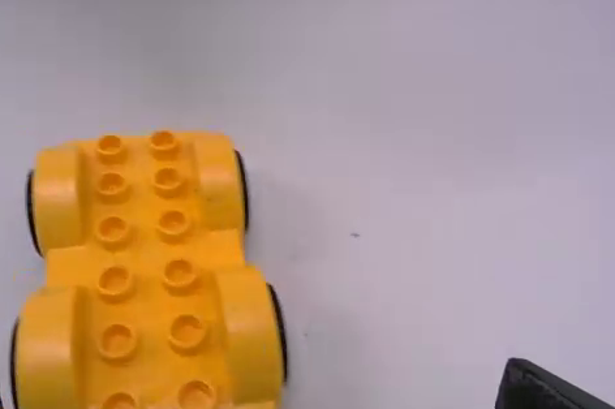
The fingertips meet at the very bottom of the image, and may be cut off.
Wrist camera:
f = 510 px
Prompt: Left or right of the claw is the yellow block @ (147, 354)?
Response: left

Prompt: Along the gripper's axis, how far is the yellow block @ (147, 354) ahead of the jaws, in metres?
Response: ~0.020 metres

